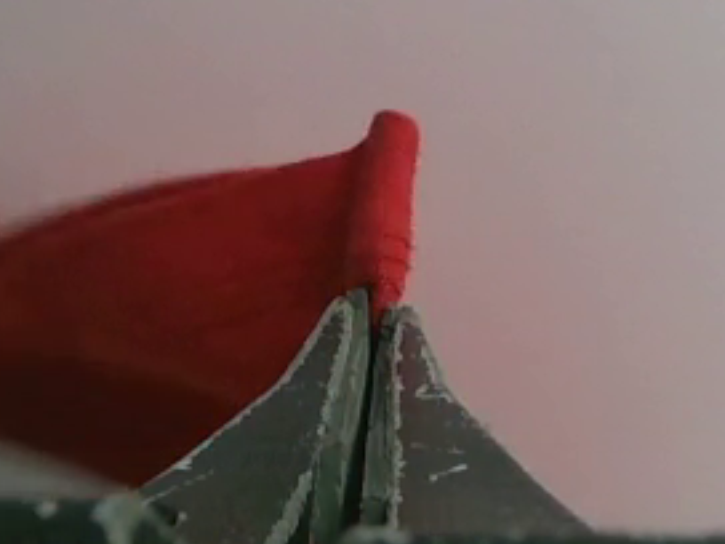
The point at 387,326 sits 0.133 m from the camera.
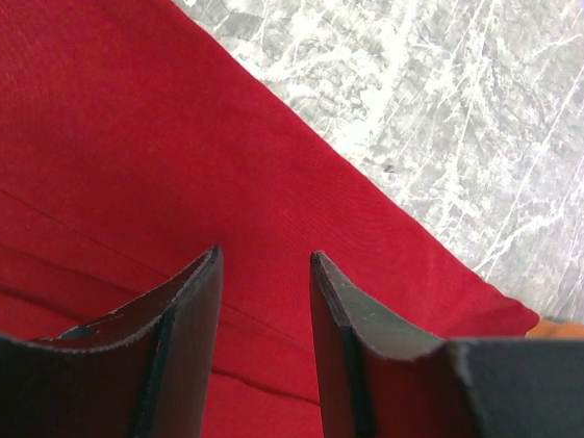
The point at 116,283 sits 0.189 m from the camera.
